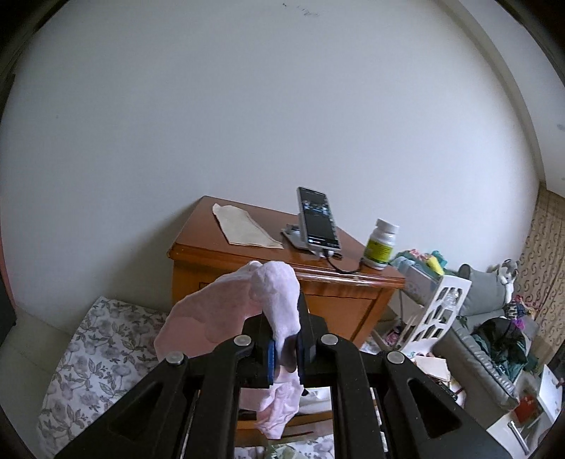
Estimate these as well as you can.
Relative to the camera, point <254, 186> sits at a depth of 0.67 metres.
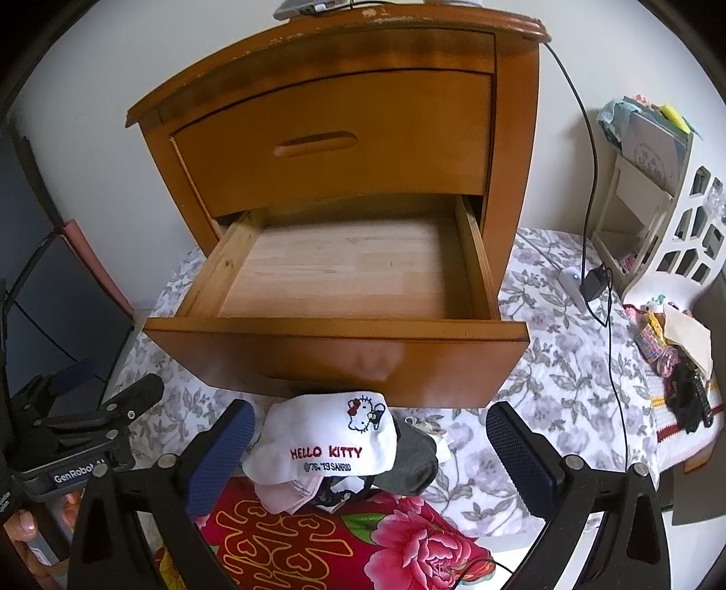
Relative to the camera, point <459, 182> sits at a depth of 0.27 metres.
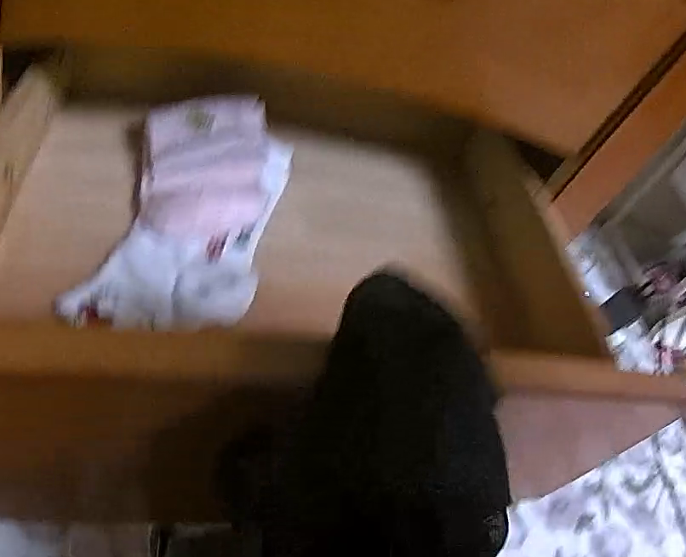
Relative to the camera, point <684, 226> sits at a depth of 0.86 metres.
